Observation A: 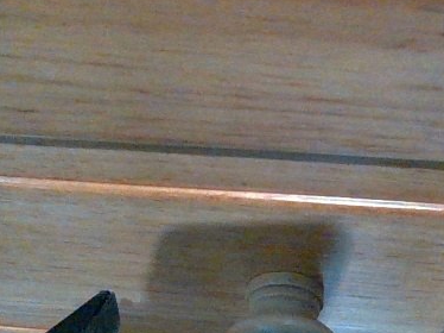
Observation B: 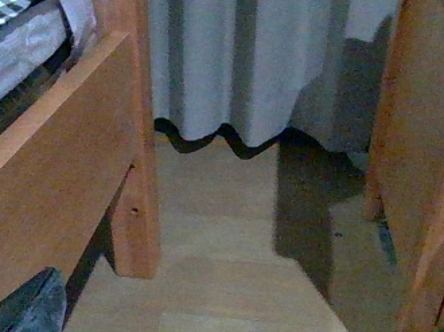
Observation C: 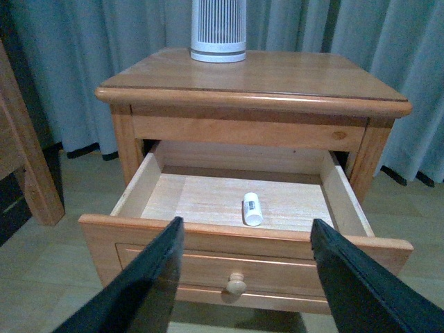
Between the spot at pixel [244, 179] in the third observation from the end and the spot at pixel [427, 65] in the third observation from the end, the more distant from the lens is the spot at pixel [244, 179] in the third observation from the end.
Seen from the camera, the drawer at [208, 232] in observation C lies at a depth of 29.2 centimetres.
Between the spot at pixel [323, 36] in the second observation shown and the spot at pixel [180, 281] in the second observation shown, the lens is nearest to the spot at pixel [180, 281] in the second observation shown.
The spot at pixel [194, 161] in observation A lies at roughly 8.2 centimetres from the camera.
